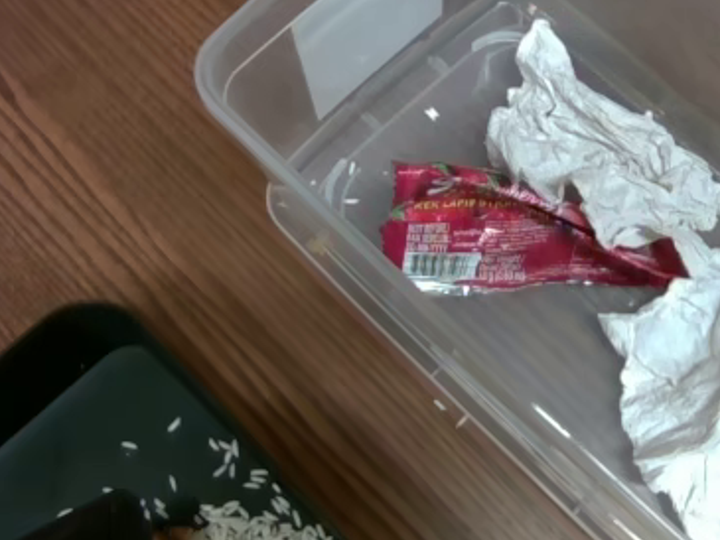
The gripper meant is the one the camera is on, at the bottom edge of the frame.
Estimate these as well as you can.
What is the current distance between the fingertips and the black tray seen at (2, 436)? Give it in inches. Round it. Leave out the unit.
10
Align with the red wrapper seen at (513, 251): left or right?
right
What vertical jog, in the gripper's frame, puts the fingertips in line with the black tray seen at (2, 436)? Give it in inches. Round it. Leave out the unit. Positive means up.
-4
